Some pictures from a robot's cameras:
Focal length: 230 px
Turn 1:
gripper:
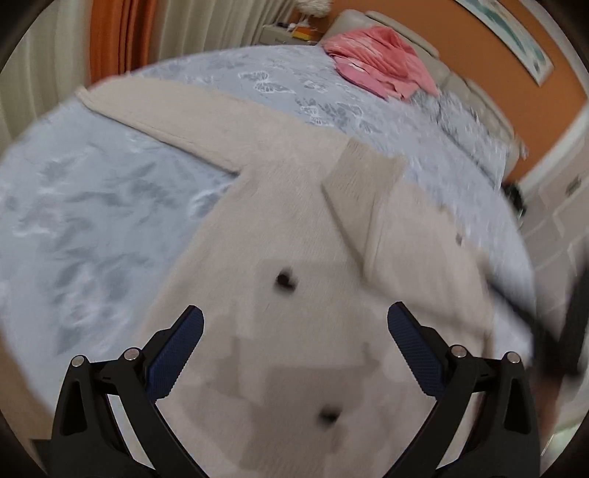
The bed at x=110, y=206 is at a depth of 17 cm.
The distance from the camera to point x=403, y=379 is 19 cm.
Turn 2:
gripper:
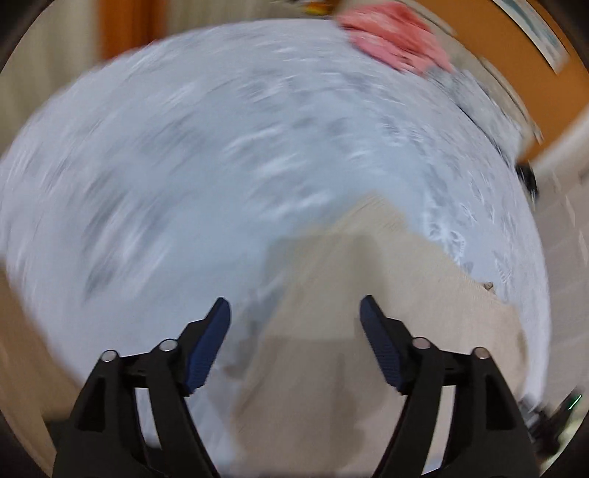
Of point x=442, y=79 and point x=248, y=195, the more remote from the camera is point x=442, y=79.
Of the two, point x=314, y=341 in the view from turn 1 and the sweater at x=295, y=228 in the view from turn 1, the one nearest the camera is point x=314, y=341 in the view from turn 1.
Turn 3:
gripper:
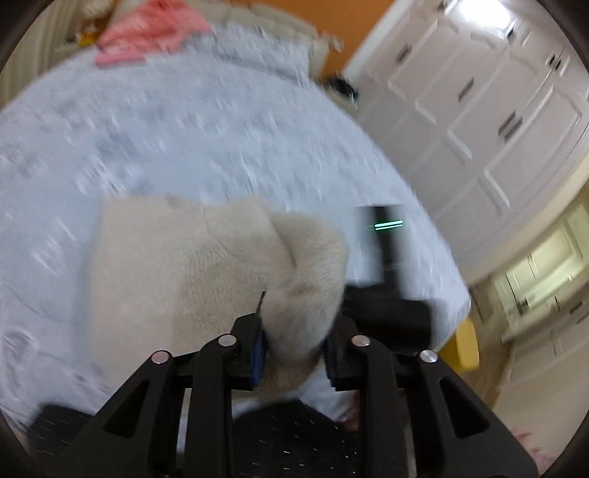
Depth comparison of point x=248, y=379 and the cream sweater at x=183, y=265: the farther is the cream sweater at x=183, y=265.
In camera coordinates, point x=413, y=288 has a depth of 45 cm.
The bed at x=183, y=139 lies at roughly 39 cm from the camera.
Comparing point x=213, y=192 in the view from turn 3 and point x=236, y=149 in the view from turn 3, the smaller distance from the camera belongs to point x=213, y=192 in the view from turn 3.
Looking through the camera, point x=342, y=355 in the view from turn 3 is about 8 cm away.
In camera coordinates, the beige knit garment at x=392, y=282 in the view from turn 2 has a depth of 20 cm.
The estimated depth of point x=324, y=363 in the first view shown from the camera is 17 cm.
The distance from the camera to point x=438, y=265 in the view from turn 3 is 59 cm.
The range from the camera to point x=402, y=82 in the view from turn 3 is 147 cm.
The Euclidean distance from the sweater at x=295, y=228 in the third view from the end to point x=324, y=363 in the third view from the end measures 14 cm.
